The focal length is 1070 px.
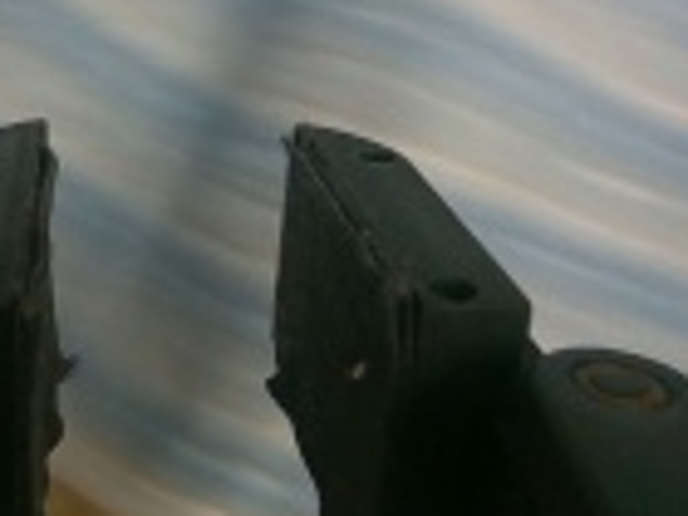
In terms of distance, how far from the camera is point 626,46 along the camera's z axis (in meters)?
0.154

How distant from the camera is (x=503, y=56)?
5.93 inches

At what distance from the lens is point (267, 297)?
149mm

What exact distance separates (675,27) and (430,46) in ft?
0.106

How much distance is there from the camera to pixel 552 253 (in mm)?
156

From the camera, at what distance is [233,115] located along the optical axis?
0.145 metres

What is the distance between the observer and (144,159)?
143 millimetres

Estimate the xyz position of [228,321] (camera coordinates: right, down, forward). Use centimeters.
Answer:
(-1.6, 0.9, 14.8)

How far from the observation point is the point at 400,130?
0.489ft

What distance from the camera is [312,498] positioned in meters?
0.154

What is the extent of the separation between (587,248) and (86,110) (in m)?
0.070

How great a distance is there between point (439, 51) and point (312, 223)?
0.195ft

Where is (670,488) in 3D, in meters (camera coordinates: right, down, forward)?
(0.018, 0.013, 0.070)

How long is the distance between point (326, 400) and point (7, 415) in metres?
0.029

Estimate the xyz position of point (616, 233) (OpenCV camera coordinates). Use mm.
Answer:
(35, -4, 157)

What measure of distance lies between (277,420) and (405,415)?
72 millimetres

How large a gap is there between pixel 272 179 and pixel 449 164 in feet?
0.078

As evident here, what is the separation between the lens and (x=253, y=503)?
15.2 cm
